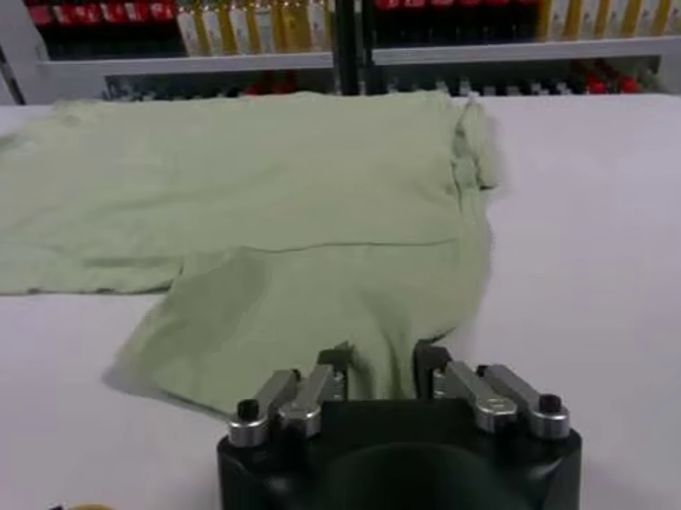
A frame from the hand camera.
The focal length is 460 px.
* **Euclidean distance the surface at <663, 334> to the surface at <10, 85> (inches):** 66.6
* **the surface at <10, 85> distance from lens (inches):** 54.5
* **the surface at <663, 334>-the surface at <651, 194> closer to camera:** surface at <663, 334>
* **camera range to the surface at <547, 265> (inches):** 10.5
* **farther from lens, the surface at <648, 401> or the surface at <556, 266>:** surface at <556, 266>
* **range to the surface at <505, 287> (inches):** 10.0
